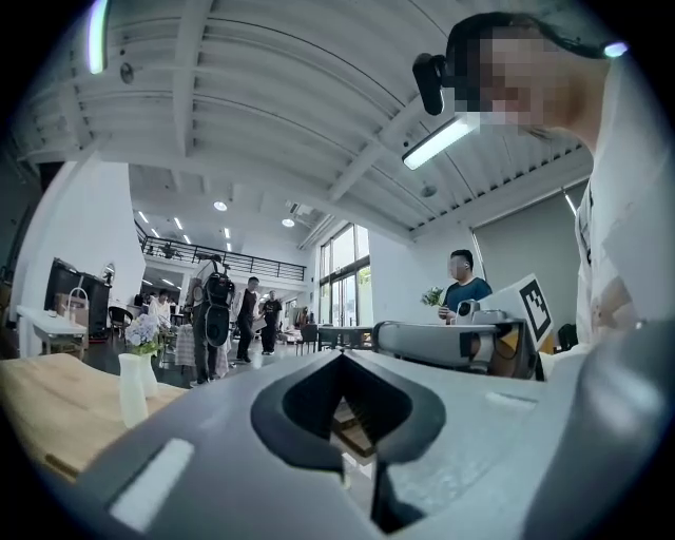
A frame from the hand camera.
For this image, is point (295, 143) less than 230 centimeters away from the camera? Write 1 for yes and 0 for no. 1
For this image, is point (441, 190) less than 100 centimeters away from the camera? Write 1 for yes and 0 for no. 0
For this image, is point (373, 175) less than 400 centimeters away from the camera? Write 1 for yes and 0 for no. 1
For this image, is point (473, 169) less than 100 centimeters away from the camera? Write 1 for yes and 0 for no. 0
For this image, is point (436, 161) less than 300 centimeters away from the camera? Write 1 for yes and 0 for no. 1
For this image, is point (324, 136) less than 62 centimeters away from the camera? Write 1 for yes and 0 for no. 0
